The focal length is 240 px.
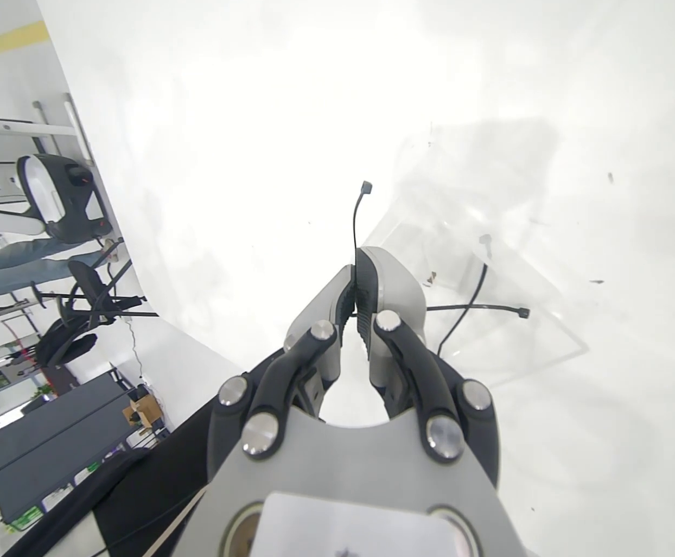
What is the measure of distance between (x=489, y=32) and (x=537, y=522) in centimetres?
30.1

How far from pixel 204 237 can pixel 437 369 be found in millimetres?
280

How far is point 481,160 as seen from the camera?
109 millimetres

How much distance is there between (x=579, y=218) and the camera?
97 mm

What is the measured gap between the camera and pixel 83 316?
194.8 cm

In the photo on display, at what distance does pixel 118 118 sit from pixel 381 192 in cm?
33.1

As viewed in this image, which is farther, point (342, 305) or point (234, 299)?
point (234, 299)

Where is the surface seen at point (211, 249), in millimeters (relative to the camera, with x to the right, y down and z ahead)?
(-138, -33, 277)

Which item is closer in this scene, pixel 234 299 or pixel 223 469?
pixel 223 469

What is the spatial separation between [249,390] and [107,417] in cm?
471.3

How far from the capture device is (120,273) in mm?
1973

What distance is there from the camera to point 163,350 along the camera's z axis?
9.330ft

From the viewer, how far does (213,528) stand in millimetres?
48

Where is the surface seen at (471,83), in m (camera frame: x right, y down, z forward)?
(0.061, -0.089, 0.100)

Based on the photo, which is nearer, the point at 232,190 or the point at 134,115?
the point at 232,190

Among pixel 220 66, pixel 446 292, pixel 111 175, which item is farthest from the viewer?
pixel 111 175

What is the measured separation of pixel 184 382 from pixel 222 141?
10.829 feet

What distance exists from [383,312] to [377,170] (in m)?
0.10

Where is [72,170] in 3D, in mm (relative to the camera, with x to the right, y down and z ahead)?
(-2099, -871, 2032)

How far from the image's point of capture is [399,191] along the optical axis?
137mm

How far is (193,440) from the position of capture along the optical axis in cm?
71.3

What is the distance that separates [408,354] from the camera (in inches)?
2.76

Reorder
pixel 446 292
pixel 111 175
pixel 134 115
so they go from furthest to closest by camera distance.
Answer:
1. pixel 111 175
2. pixel 134 115
3. pixel 446 292
